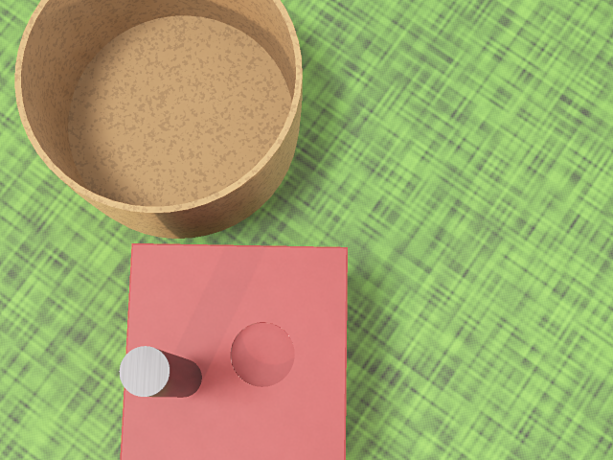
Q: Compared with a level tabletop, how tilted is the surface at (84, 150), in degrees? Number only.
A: 0
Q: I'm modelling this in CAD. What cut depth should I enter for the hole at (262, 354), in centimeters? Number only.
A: 0.3
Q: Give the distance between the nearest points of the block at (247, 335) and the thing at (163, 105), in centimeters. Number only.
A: 1.1
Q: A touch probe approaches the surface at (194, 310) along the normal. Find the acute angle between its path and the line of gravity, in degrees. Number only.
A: 0
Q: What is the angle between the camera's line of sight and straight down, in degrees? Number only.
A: 11
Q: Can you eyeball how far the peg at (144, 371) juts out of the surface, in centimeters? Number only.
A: 6.4
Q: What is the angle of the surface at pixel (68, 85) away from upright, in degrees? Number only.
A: 3
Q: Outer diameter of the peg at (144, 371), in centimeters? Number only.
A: 1.1
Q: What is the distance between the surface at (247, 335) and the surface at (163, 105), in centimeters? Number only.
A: 11.3
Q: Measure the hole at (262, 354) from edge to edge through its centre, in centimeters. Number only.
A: 1.9
